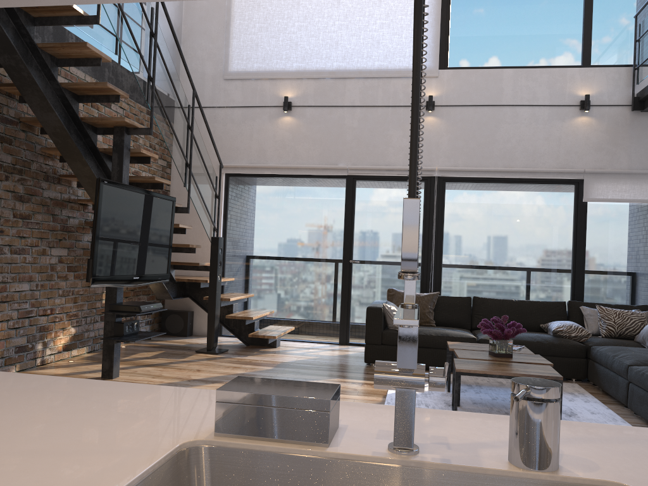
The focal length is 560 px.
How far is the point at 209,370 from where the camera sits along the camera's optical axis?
194 inches

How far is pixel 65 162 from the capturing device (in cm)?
488

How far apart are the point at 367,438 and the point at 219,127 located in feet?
21.2

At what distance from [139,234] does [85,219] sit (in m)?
1.20

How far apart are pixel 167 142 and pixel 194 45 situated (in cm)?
282

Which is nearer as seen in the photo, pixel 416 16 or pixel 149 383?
pixel 416 16

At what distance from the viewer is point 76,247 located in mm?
5221

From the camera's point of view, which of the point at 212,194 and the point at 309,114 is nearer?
the point at 212,194

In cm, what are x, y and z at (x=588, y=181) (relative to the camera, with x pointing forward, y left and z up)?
(626, -295, 79)

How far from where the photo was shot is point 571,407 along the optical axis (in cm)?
413

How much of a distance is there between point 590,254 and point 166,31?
557cm

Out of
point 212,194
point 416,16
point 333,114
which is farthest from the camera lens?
point 333,114

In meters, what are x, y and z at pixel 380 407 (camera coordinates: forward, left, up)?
(1.21, -0.12, -0.33)

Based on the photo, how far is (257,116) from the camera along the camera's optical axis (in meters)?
6.94

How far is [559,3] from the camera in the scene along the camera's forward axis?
6.43m

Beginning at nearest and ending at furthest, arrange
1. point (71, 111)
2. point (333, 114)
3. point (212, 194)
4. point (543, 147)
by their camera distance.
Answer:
point (71, 111) → point (212, 194) → point (543, 147) → point (333, 114)

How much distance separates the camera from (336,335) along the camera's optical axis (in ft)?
22.3

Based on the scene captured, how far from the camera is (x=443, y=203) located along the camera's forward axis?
6.60m

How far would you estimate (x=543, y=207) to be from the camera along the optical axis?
6428mm

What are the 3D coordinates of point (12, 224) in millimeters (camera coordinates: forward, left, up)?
(4394, 2441, 214)

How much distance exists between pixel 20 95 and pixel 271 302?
11.8ft

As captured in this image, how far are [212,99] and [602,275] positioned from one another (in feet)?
16.6

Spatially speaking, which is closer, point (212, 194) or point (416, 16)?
point (416, 16)
